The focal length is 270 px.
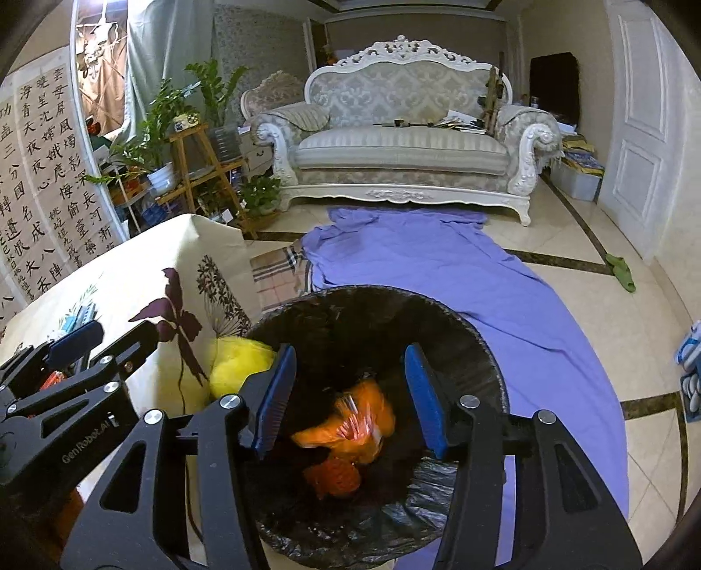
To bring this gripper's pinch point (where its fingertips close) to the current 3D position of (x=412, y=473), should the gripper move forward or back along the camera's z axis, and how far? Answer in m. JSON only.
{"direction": "forward", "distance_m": 0.052}

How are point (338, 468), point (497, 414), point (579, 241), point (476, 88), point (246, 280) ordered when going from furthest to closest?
point (476, 88), point (579, 241), point (246, 280), point (338, 468), point (497, 414)

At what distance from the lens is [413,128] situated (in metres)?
1.374

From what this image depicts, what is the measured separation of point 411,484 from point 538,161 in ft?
5.558

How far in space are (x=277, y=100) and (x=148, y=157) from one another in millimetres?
2400

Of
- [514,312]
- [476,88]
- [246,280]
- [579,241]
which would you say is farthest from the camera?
[476,88]

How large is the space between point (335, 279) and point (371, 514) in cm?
104.7

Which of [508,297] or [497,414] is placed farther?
[508,297]

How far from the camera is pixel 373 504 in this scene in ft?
0.567

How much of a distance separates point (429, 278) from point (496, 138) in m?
1.011

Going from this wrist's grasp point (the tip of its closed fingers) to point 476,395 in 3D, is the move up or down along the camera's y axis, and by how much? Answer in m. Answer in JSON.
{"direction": "down", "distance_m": 0.064}

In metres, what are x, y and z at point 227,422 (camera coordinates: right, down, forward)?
(-0.033, 0.037, 0.060)

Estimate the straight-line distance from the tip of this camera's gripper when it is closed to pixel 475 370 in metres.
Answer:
0.153

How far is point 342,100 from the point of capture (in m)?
1.757

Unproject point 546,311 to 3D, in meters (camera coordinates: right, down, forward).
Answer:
(0.789, 0.116, 0.888)

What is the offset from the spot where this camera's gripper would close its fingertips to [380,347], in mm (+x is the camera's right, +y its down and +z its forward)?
(35, 45, 204)

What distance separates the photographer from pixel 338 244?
1386 millimetres

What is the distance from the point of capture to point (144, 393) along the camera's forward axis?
0.470 feet

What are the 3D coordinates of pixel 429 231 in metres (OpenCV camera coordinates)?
(0.412, -0.271, 1.375)

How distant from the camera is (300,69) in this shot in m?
3.413

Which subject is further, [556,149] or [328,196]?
[328,196]

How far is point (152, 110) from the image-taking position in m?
0.888

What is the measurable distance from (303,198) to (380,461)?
5.946 feet

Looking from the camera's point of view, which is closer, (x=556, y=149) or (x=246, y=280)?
(x=246, y=280)

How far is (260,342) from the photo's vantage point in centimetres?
28.1

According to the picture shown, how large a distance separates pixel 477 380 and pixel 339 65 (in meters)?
2.437

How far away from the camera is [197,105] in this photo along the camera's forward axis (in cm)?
104.3
